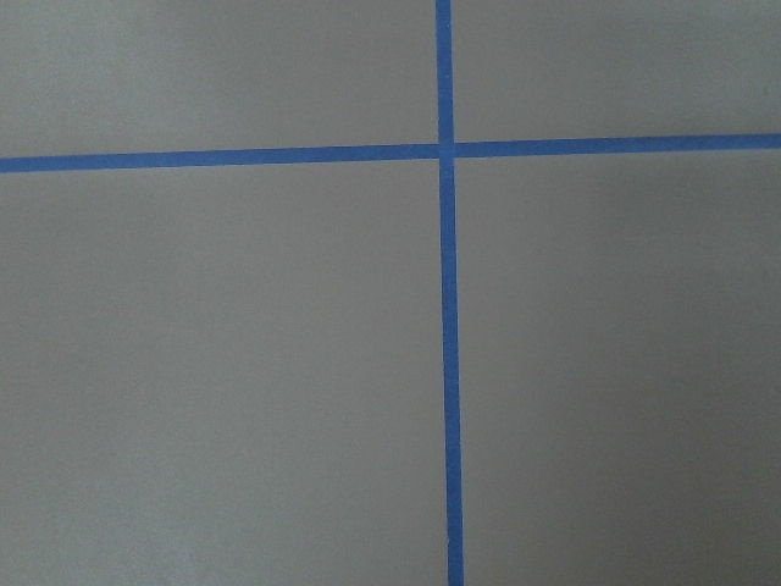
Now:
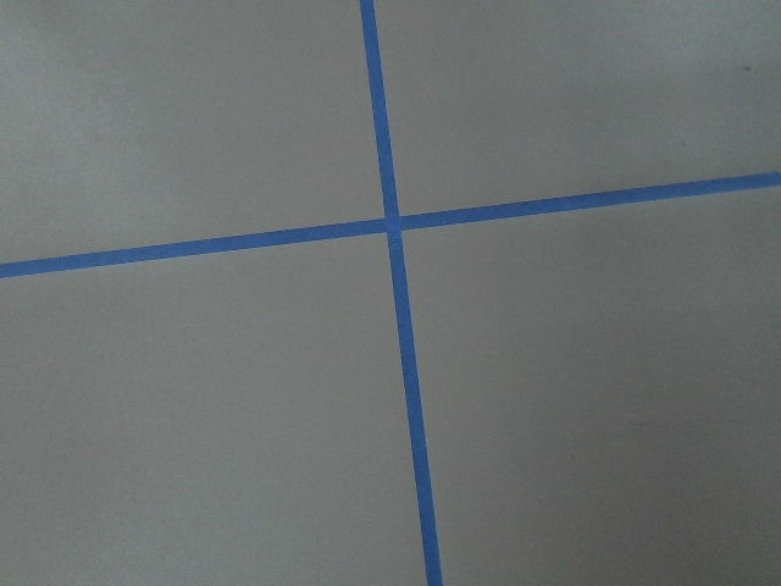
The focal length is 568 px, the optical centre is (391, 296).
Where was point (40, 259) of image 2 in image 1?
[74, 155]
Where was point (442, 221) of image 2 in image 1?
[498, 152]
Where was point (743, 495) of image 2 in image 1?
[779, 463]
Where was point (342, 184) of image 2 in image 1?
[396, 103]
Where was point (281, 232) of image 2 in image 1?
[327, 148]
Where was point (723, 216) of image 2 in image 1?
out of view
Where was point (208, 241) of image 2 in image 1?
[249, 151]
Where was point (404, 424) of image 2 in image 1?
[438, 359]
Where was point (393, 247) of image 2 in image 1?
[444, 174]
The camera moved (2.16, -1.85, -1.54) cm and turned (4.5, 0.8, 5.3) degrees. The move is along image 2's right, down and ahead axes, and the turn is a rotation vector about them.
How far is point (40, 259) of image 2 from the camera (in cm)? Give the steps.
In image 1: (74, 155)
Lens distortion: small
Without the rotation = (74, 155) rotated by (-4.5, -0.8, -5.3) degrees = (59, 230)
Disparity in y = 230 − 259 = -29 px
Pixels from centre = 230 − 296 = -66 px
Depth = (focal length × move down − pixels from centre × move ahead) / disparity = (568 × (-1.85) − (-66) × (-1.54)) / (-29) = (-1050.8 − 101.64) / (-29) = -1152.44 / (-29) = 39.7 cm
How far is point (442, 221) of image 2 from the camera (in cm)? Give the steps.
In image 1: (498, 152)
Lens distortion: small
Without the rotation = (498, 152) rotated by (-4.5, -0.8, -5.3) degrees = (477, 190)
Disparity in x = 477 − 442 = 35 px
Pixels from centre = 477 − 391 = 86 px
Depth = (focal length × move right − pixels from centre × move ahead) / disparity = (568 × 2.16 − 86 × (-1.54)) / 35 = (1226.88 − (-132.44)) / 35 = 1359.32 / 35 = 38.8 cm
